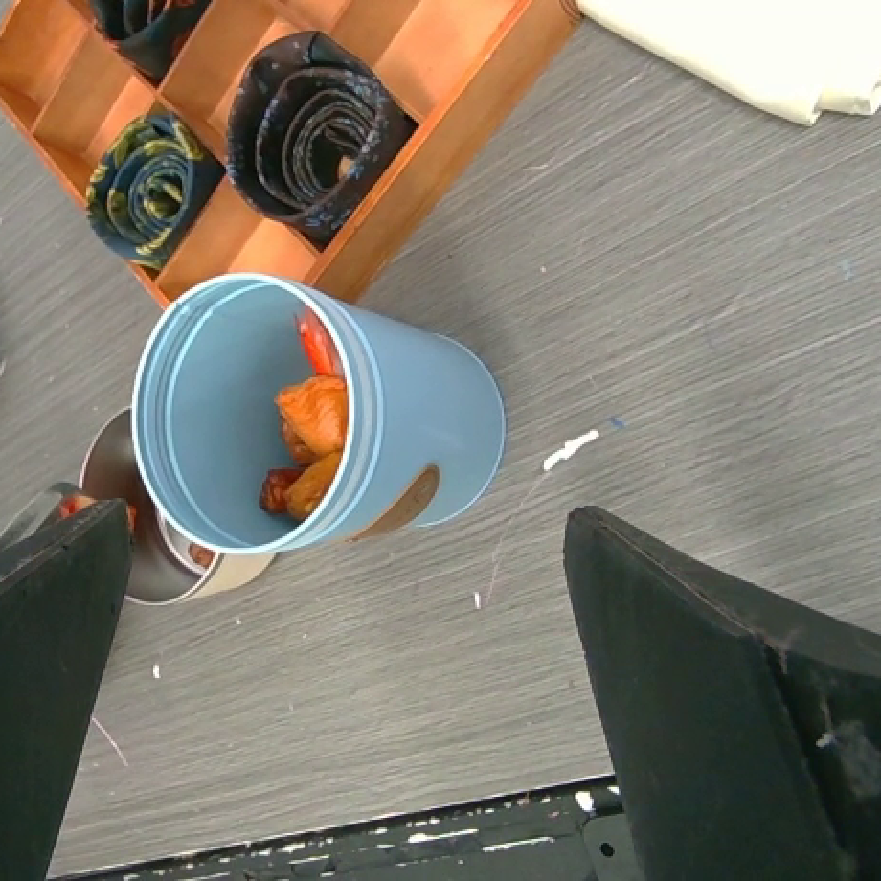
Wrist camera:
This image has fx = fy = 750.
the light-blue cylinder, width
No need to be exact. approximately 4 inches
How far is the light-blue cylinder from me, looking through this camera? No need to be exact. approximately 13 inches
